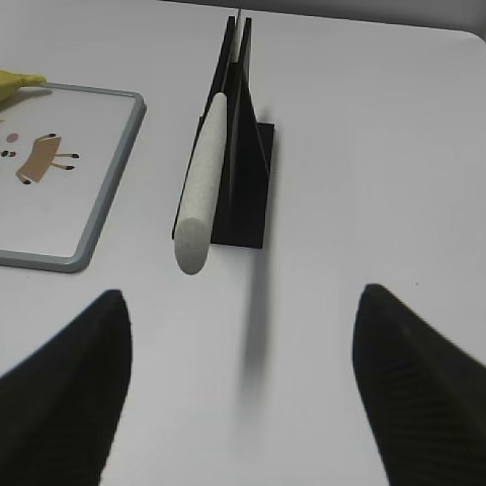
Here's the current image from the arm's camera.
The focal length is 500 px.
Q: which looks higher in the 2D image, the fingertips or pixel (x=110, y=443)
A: the fingertips
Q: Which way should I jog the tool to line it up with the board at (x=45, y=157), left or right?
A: left
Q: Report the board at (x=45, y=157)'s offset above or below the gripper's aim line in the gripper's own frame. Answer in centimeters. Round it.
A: 6 centimeters down
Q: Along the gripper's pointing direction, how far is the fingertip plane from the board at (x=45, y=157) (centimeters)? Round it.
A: approx. 35 centimeters
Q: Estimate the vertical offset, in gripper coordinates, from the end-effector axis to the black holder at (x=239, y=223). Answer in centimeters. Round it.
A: 10 centimeters down
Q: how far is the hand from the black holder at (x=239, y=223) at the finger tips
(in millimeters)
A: approx. 307 millimeters
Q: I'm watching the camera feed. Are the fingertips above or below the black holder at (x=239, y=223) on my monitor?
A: below
